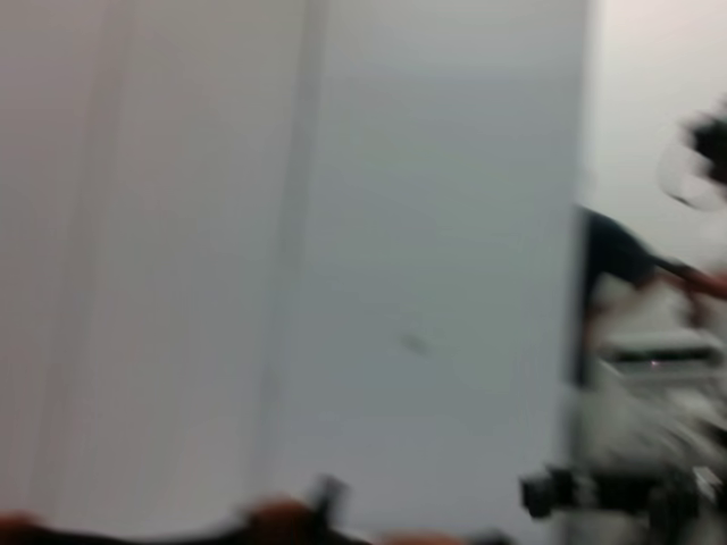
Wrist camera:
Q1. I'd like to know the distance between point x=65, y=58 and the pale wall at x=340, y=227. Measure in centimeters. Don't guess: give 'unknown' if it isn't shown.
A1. ~47.1 centimetres

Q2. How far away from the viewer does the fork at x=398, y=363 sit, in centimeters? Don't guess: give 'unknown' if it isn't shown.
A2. unknown

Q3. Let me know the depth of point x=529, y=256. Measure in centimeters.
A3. The depth is 90.7 centimetres.

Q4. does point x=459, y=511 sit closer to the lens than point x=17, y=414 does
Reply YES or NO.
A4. NO

